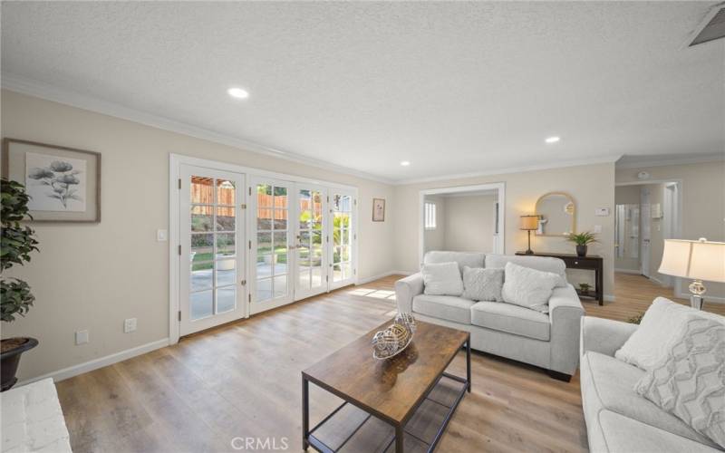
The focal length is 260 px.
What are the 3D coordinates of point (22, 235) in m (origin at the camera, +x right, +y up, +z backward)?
(-2.26, -0.06, -1.75)

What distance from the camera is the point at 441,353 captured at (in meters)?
1.68

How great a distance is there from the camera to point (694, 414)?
1.05 m

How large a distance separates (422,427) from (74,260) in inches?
118

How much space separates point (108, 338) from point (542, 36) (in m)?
4.00

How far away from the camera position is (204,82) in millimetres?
2025

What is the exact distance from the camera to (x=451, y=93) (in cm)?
217

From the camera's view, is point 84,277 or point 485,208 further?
point 485,208

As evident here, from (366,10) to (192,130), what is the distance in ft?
8.05

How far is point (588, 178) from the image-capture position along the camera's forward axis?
14.2 feet

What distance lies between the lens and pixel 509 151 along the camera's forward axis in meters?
3.84

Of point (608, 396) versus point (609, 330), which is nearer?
point (608, 396)

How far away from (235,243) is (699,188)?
7154 mm

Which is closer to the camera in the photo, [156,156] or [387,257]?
[156,156]

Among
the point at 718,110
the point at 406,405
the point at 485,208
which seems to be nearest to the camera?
the point at 406,405

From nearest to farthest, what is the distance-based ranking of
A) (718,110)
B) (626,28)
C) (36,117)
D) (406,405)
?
(406,405) < (626,28) < (36,117) < (718,110)

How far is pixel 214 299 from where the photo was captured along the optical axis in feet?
10.3

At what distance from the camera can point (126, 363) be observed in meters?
2.38

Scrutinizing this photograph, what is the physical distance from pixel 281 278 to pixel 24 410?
2717 millimetres

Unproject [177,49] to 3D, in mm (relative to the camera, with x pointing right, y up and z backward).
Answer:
(-1148, 1098, -1635)

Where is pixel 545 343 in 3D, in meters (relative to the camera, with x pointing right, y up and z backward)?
(1.50, -0.97, -2.17)

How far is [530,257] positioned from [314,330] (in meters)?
2.58

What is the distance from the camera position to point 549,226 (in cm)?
466
